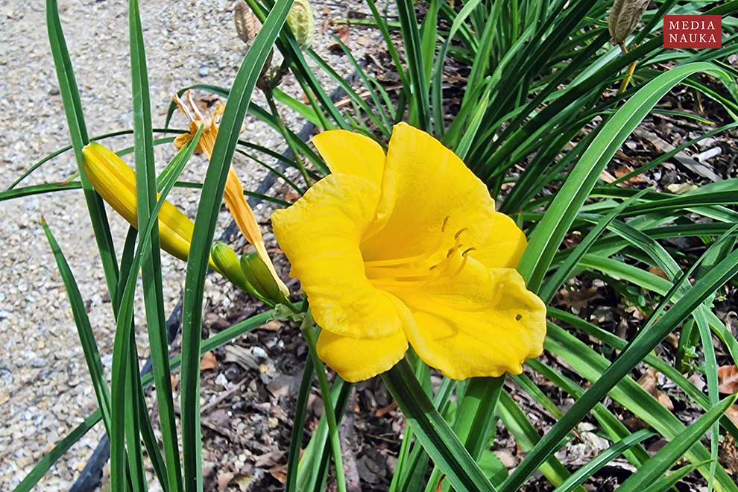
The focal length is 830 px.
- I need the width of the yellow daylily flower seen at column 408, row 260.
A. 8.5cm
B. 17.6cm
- A. 8.5cm
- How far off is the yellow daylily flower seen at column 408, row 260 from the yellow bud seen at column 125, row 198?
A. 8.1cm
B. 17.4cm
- A. 8.1cm
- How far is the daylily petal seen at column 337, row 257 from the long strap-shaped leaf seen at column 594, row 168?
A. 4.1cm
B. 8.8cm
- B. 8.8cm
